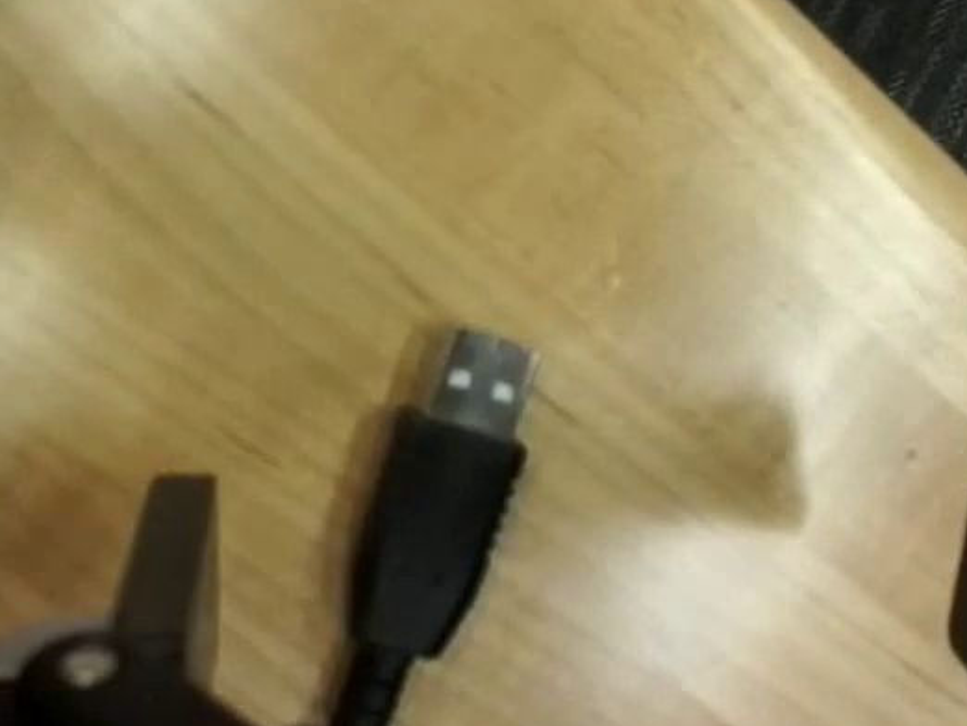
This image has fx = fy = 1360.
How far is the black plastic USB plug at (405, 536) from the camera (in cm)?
17.4
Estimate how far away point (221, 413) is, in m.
0.175
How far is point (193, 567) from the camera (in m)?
0.131
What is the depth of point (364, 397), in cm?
17.7
